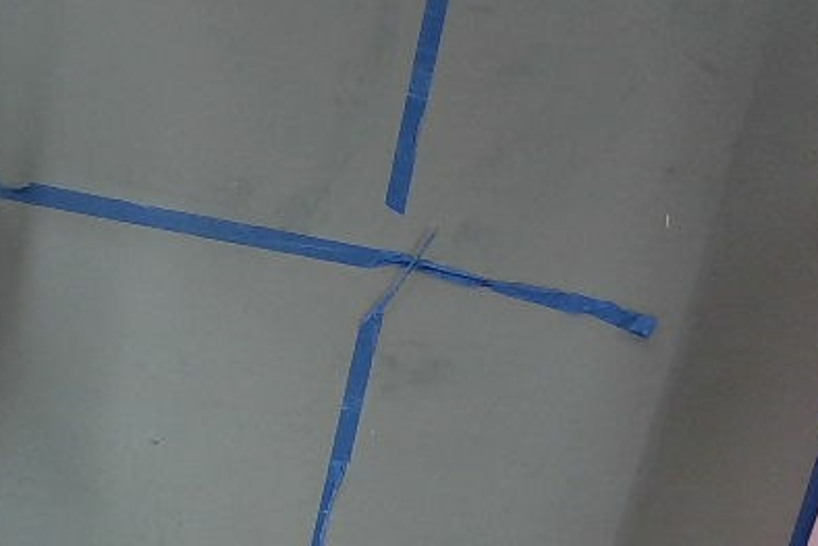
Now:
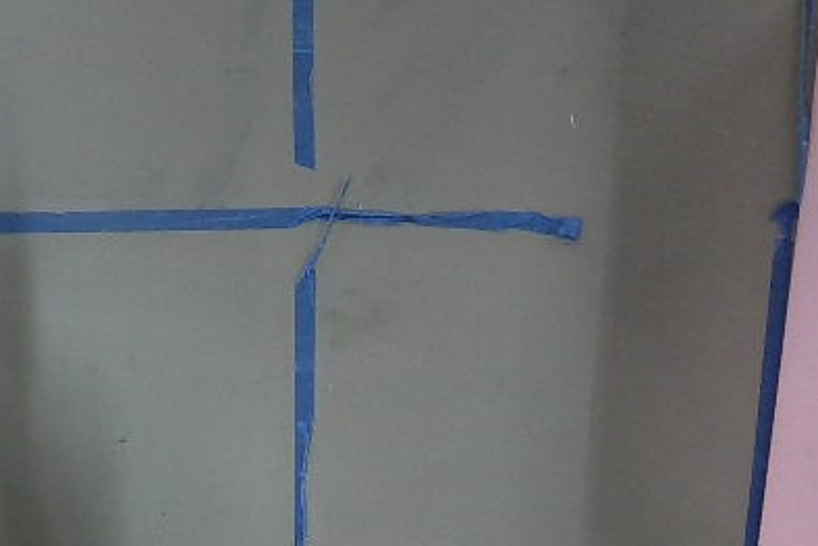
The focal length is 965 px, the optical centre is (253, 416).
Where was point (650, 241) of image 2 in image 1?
[719, 355]
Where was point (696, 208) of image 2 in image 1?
[771, 331]
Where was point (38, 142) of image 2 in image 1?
[137, 131]
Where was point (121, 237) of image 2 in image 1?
[198, 242]
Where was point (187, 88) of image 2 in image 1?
[295, 109]
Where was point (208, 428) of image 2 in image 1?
[243, 448]
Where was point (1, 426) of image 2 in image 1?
[38, 403]
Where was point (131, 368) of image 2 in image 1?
[180, 372]
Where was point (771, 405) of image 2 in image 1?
[803, 541]
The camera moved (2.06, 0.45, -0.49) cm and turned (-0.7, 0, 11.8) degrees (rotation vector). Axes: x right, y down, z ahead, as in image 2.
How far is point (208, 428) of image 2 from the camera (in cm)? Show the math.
Match in image 1: (243, 448)
Lens distortion: small
Without the rotation = (243, 448) rotated by (0.7, 0, -11.8) degrees = (249, 438)
Parallax in x = 249 - 208 = 41 px
Pixels from centre = 249 - 253 = -4 px
Depth = (focal length × move right - pixels from centre × move ahead) / parallax = (965 × 2.06 - (-4) × (-0.49)) / 41 = (1987.9 - 1.96) / 41 = 1985.94 / 41 = 48.4 cm
